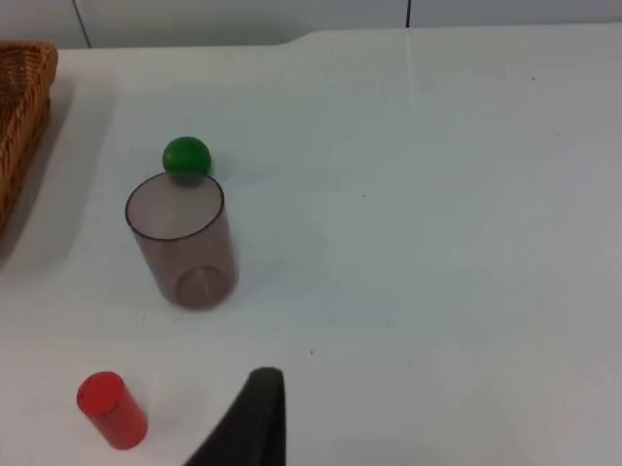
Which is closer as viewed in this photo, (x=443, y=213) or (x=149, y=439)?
(x=149, y=439)

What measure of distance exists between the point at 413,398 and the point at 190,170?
28.8 cm

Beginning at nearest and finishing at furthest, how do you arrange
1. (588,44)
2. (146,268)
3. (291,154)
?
(146,268)
(291,154)
(588,44)

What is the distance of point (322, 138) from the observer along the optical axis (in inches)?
23.97

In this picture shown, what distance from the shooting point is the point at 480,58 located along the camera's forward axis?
0.689 meters

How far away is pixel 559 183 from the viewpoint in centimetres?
55.3

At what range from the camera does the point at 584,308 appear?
46.3cm

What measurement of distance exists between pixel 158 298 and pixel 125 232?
0.280ft

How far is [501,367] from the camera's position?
433mm

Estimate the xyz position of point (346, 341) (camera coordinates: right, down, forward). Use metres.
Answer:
(0.028, 0.070, 0.452)

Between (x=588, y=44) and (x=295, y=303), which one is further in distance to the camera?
(x=588, y=44)

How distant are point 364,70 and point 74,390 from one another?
1.514 feet

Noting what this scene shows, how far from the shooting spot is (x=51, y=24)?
0.753m

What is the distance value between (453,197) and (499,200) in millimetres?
40

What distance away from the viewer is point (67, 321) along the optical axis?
0.476 m

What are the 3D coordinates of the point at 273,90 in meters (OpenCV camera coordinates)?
(-0.041, -0.179, 0.666)

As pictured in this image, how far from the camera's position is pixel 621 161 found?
1.866ft

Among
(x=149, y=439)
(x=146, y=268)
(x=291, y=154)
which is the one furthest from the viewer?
(x=291, y=154)

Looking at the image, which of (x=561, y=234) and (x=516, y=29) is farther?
(x=516, y=29)

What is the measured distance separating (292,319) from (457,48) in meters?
0.424

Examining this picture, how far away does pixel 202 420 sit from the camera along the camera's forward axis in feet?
1.364

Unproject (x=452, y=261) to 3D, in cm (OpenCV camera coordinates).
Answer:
(12.0, 1.0, 49.8)

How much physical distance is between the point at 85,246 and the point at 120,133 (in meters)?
0.156
